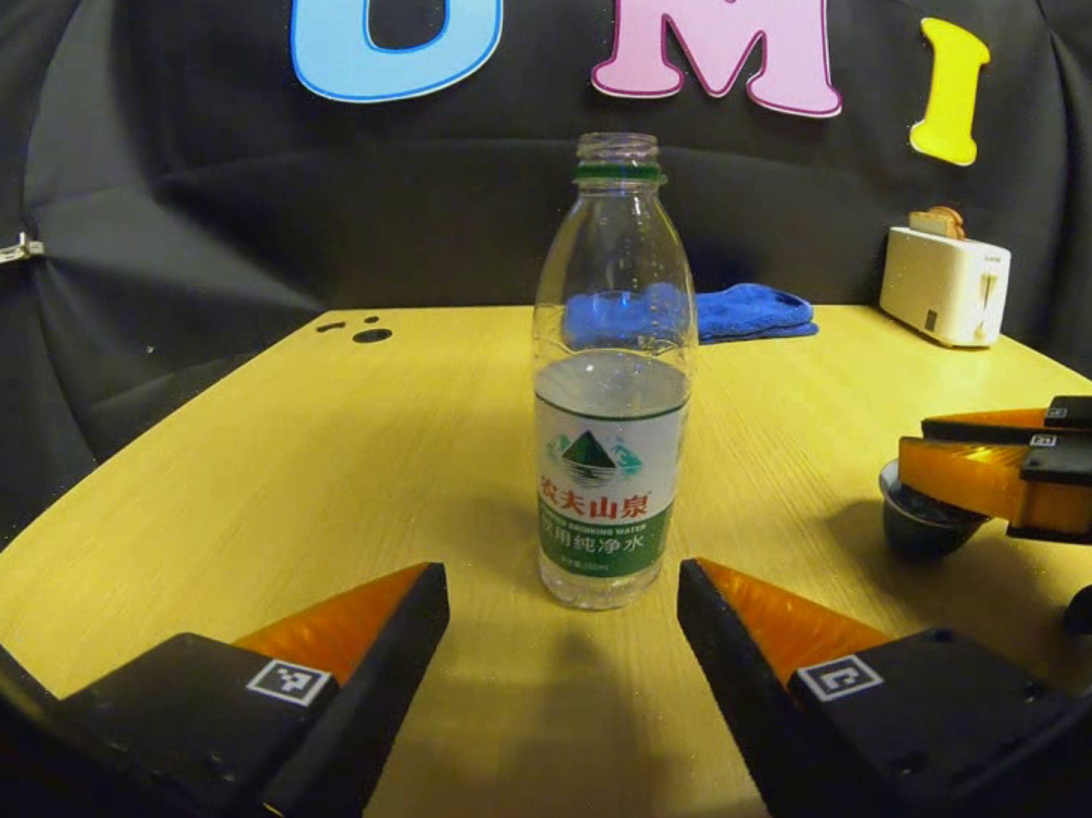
The estimated width of the bottle is 2.1 inches.
The depth of the blue cloth at (x=748, y=310) is 22.0 inches.
Between the blue cloth at (x=748, y=310) and the bottle at (x=615, y=322), the distance is 18.6 inches.
The estimated depth of the bottle from the camera is 5.8 inches.
